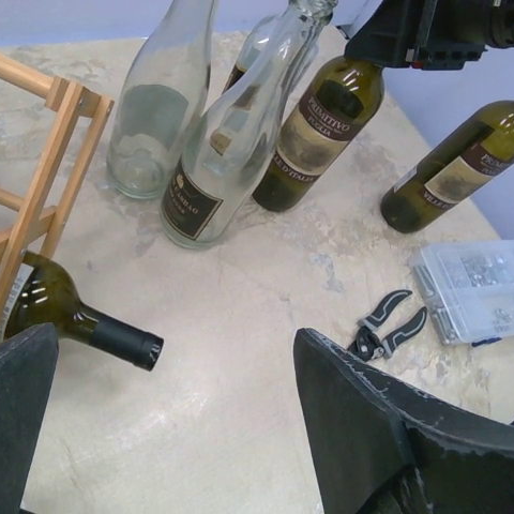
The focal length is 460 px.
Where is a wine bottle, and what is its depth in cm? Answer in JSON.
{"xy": [227, 149], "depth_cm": 40.3}
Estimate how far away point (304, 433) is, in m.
0.479
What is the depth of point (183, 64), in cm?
40.1
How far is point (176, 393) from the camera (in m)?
0.457
